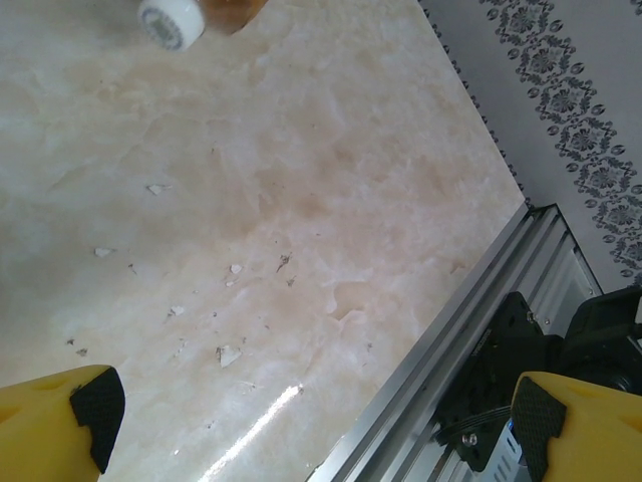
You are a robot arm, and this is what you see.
**Tell me whether the aluminium rail located at [456, 346] or the white bottle cap located at [169, 23] is closer to the end effector's fingertips.**
the white bottle cap

